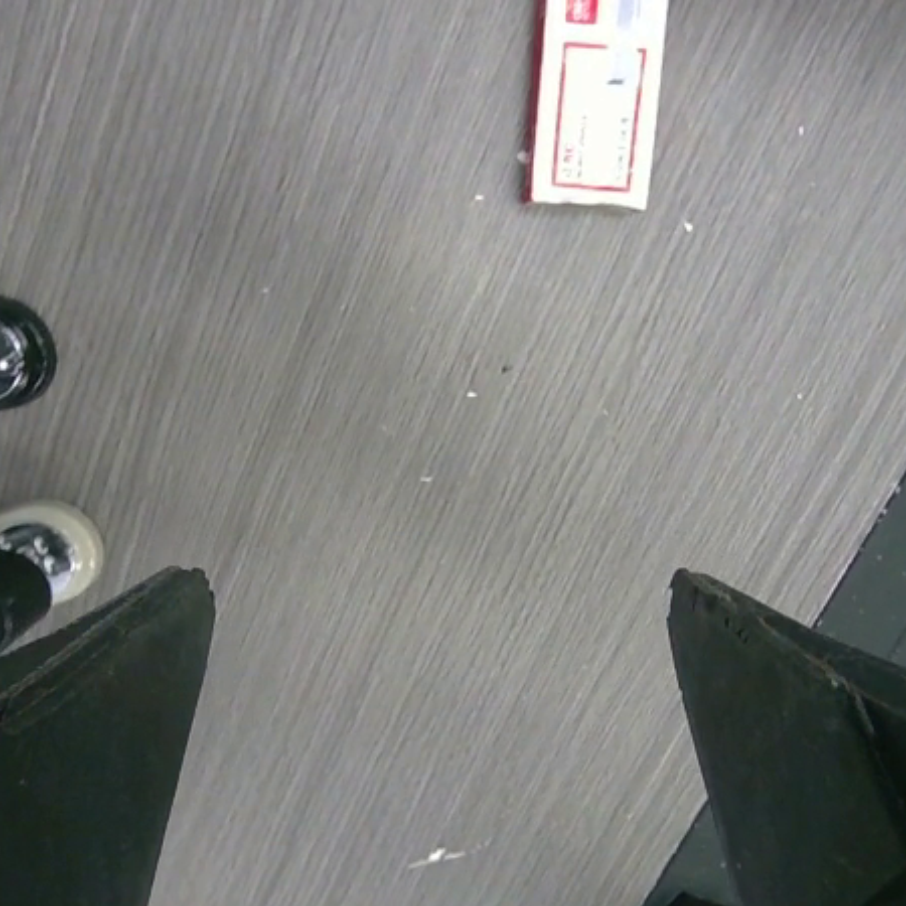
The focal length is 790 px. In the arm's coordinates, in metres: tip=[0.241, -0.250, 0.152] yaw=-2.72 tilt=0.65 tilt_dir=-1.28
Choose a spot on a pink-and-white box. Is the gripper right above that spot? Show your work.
Pink-and-white box: at (602, 45)
Going straight down, the gripper lands at: (401, 448)
Offset right in the picture ~ 0.062 m
Offset up in the picture ~ 0.129 m
Picture right, in the arm's axes = (cos(yaw), sin(yaw)) = (cos(-2.72), sin(-2.72)) = (-0.912, -0.409)
Picture up, in the arm's axes = (-sin(yaw), cos(yaw)) = (0.409, -0.912)
Move = offset right * picture right + offset up * picture up = 0.062 * (-0.912, -0.409) + 0.129 * (0.409, -0.912) = (-0.004, -0.143) m
Target = tip + move = (0.241, -0.250) + (-0.004, -0.143) = (0.237, -0.393) m
Distance to move = sqrt((-0.004)**2 + (-0.143)**2) = 0.143 m
Lined up (within 0.02 m)? 0.143 >= 0.02, so no
